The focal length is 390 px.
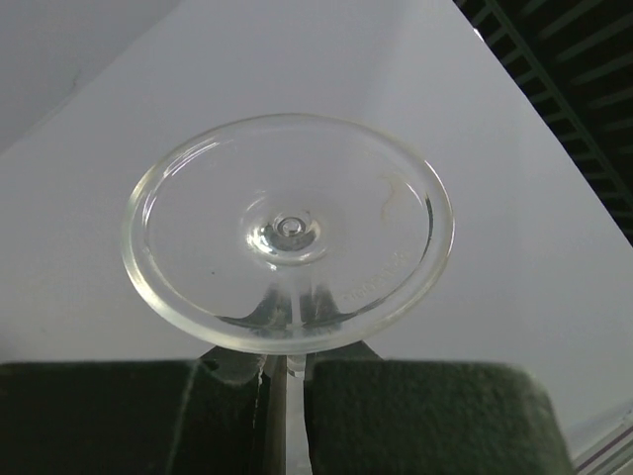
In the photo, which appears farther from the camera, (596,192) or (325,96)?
(596,192)

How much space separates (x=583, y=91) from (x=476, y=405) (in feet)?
8.026

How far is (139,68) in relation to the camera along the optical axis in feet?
2.002

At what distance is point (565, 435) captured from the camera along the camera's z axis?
2.173 ft

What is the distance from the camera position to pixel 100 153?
24.81 inches

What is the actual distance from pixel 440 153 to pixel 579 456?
0.573 m

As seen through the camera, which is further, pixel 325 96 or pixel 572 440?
pixel 572 440

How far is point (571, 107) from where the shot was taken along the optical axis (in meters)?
2.068

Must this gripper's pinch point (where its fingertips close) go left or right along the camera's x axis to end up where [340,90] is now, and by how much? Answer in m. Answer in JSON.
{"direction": "right", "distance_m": 0.039}

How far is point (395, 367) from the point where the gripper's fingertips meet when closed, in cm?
11.6

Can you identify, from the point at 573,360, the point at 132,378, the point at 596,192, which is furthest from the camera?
the point at 596,192

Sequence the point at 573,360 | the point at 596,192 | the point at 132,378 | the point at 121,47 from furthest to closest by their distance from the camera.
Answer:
the point at 596,192 → the point at 573,360 → the point at 121,47 → the point at 132,378

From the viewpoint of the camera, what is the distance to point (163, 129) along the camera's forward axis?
0.622 meters

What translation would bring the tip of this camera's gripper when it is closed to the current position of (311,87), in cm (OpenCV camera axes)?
(-0.7, -26.0, 45.5)

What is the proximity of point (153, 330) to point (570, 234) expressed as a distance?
2.333 ft

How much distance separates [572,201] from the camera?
61.8cm

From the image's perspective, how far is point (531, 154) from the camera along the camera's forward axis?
2.002ft

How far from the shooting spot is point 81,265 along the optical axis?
65.1 centimetres

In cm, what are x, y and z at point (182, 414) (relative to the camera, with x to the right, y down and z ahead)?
(-1.2, 1.5, 3.5)

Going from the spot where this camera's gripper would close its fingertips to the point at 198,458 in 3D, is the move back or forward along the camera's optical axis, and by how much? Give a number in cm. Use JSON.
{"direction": "back", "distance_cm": 11.0}

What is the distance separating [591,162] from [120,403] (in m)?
2.731

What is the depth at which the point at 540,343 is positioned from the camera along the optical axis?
644mm

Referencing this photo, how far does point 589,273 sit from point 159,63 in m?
0.774

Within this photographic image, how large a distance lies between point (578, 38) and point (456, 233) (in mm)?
1774

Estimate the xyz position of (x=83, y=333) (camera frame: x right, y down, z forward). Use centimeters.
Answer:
(-40.7, 15.8, 66.1)

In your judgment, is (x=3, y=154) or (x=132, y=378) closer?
(x=132, y=378)

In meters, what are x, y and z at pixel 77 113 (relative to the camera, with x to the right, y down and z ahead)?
(-0.393, -0.209, 0.623)
